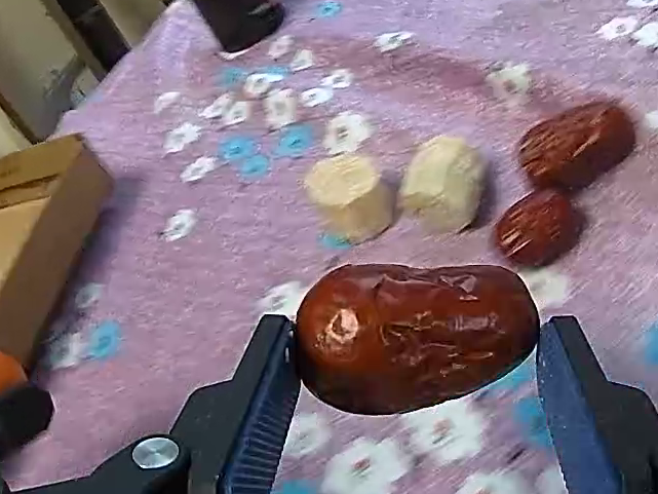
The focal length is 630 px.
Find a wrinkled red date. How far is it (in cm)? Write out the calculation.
Pixel: (417, 335)
Edge pixels: (416, 267), (416, 410)
Span in pixels = 410 - 267 = 143 px
True span ≈ 2.8 cm
Distance = focal length · true span / span in pixels = 630 · 2.8 / 143 = 12.3 cm
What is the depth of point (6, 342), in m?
0.252
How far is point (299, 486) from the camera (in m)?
0.185
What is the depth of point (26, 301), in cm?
27.1
